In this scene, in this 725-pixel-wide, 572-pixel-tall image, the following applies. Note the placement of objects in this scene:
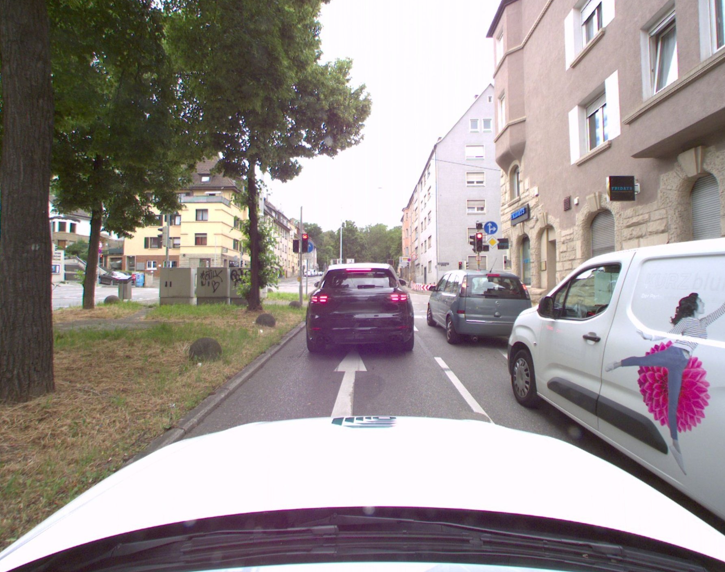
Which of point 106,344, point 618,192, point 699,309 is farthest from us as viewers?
point 618,192

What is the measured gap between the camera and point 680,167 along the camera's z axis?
842 cm

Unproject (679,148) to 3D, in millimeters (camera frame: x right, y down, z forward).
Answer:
(6803, -2915, 8428)

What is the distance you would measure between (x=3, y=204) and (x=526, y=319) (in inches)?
217

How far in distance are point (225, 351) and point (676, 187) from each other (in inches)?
386

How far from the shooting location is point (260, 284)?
12118mm

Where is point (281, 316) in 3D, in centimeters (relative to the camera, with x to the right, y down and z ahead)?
(-240, 85, 1163)

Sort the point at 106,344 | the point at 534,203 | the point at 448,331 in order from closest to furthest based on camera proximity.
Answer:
the point at 106,344 < the point at 448,331 < the point at 534,203

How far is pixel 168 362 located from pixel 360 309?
9.92ft

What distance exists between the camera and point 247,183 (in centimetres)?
1192

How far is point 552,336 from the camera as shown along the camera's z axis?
13.0 ft

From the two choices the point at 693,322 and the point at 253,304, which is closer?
the point at 693,322

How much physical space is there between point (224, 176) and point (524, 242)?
44.1 feet

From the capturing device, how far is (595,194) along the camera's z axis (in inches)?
450

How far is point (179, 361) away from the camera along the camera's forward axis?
5.87 metres

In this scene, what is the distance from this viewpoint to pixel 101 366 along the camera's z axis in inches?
203

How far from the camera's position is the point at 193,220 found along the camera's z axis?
4836cm

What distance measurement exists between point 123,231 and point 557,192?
13977 mm

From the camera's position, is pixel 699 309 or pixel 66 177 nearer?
pixel 699 309

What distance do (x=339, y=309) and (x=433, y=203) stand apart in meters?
35.6

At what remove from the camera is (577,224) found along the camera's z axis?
41.6 ft

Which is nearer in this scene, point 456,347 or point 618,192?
point 456,347

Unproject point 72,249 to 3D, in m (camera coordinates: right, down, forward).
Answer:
(-42.13, -5.26, 56.57)
